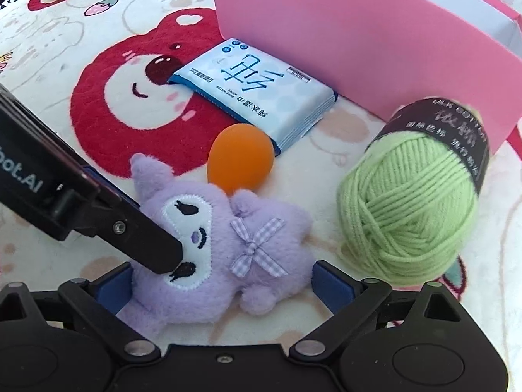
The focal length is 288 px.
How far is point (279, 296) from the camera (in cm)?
12.8
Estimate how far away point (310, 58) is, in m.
0.216
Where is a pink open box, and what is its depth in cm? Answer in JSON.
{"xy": [361, 40], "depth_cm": 16.4}
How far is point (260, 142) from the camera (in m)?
0.167
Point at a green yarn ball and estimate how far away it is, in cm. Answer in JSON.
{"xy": [409, 213], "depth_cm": 10.2}
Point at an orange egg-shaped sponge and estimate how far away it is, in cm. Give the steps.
Location: (240, 158)
Edges: (213, 143), (268, 176)
Apparent span = √((268 - 213)² + (176 - 143)²) = 64 px
Real span ≈ 4.0 cm
Distance = focal length × real span / apparent span = 288 × 4.0 / 64 = 18.0 cm
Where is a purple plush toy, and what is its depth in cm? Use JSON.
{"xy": [219, 241], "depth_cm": 12.5}
